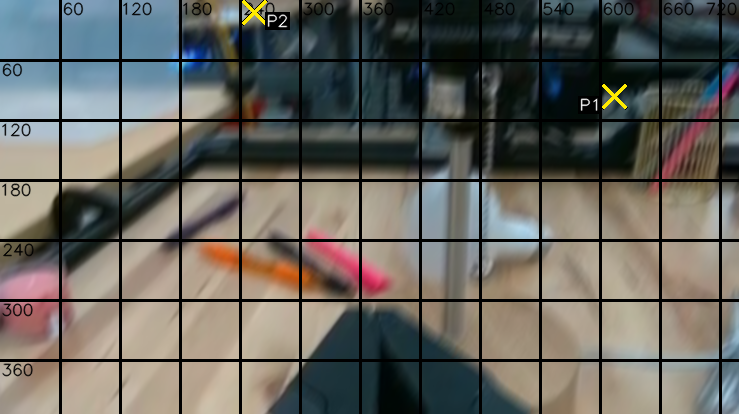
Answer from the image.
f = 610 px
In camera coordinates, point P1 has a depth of 992 millimetres.
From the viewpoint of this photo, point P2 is 2140 millimetres away.
